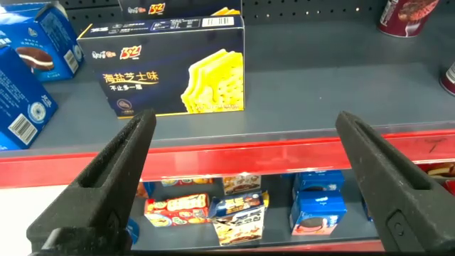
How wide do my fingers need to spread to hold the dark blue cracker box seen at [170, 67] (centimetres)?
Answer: About 10.6 centimetres, judging by the image.
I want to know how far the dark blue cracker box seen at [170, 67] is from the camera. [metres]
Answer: 0.245 metres.
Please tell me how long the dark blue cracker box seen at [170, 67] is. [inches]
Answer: 6.2 inches, roughly.
